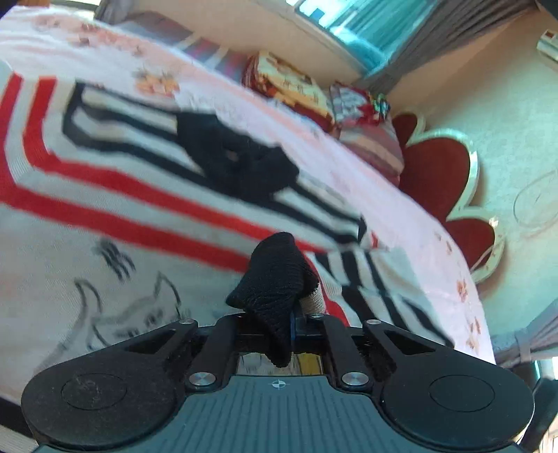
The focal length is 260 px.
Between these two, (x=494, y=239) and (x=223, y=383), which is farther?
(x=494, y=239)

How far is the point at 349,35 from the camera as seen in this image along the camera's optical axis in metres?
1.670

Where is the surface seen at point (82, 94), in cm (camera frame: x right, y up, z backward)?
(-18.0, 13.4, -15.8)

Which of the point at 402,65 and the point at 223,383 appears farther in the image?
the point at 402,65

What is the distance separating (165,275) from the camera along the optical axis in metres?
0.151

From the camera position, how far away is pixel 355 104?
4.160 ft

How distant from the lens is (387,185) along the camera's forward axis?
546 mm

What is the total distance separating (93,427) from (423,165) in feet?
5.791

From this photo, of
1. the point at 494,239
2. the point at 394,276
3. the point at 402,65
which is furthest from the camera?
the point at 402,65

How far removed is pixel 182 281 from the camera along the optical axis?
157 millimetres

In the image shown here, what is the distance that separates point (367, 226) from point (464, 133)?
158.8 cm

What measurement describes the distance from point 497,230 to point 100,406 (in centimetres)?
140.5

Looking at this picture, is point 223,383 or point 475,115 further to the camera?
point 475,115

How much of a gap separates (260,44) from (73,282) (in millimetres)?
1778

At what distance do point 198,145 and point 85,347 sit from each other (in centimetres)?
19.7

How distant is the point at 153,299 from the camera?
0.138 m

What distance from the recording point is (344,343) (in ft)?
0.259

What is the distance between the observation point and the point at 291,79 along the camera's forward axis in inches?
46.19

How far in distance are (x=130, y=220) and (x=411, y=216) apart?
56.4 cm

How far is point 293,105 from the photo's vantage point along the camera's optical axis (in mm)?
1093

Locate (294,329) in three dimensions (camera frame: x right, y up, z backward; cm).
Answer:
(0.6, -3.5, -10.0)

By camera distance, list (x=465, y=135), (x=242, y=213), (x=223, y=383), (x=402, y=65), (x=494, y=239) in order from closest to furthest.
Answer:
(x=223, y=383), (x=242, y=213), (x=494, y=239), (x=465, y=135), (x=402, y=65)

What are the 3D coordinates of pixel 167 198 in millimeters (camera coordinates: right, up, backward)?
(-83, 32, -180)
